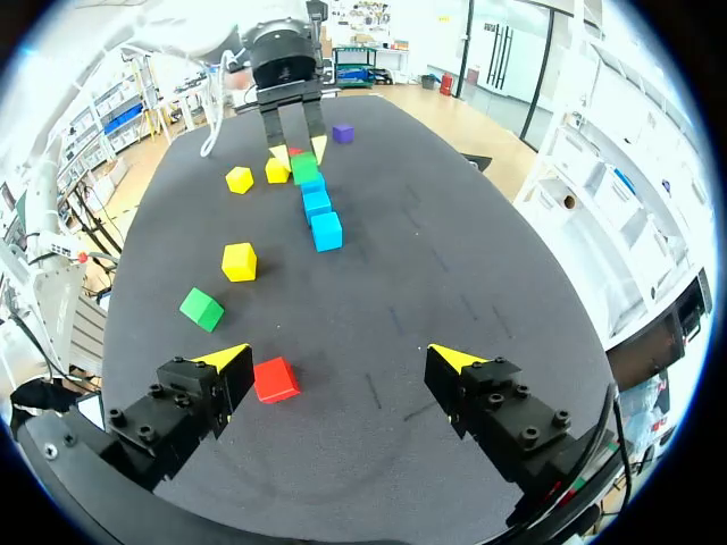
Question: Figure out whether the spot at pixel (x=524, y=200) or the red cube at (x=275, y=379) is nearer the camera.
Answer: It looks like the red cube at (x=275, y=379) is nearer.

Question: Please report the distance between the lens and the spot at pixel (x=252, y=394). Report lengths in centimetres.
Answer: Close to 18.2cm.

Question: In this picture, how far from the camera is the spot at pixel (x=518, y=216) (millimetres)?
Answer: Looks like 328mm.

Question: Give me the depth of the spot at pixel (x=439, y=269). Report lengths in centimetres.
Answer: The depth is 26.5cm.

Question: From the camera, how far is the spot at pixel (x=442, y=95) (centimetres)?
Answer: The depth is 334.6cm.

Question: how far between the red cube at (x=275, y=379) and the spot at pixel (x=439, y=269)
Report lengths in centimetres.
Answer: Approximately 20.7cm.

